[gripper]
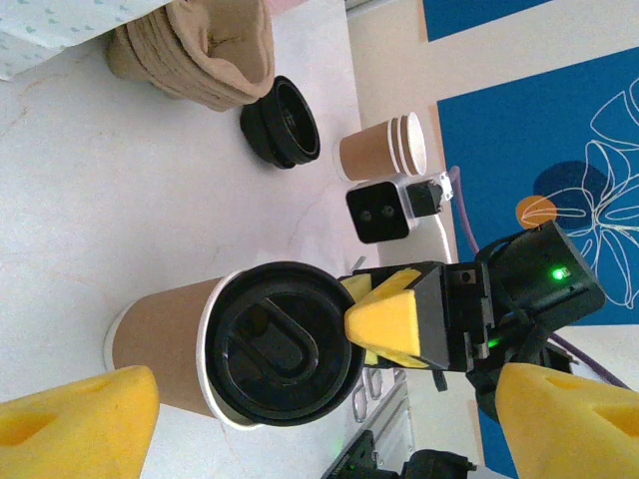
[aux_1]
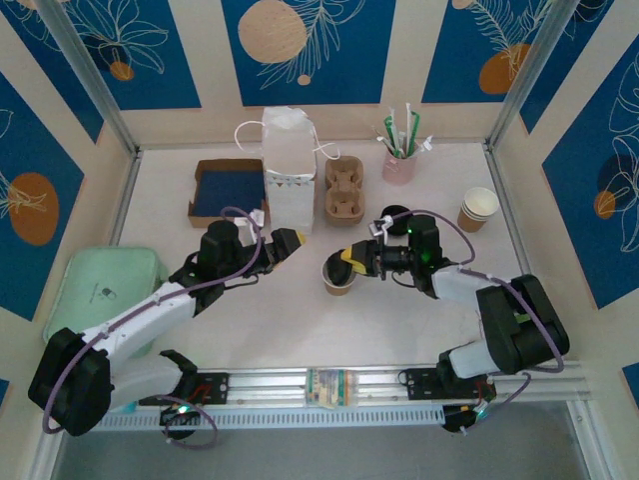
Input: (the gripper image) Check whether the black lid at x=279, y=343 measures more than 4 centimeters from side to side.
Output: yes
